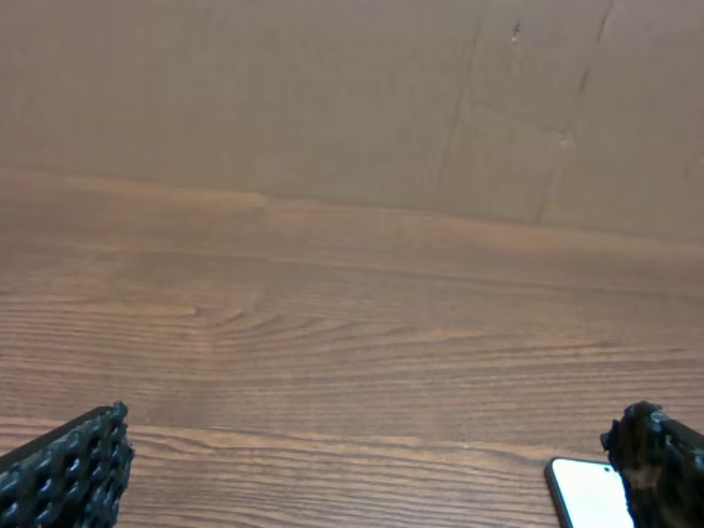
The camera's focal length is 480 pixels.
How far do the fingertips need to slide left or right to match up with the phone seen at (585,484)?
5.5 in right

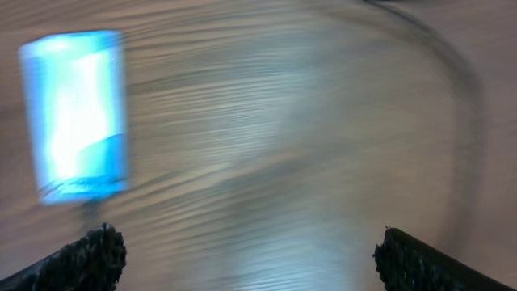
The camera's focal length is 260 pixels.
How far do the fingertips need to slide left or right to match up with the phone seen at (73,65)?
7.1 in left

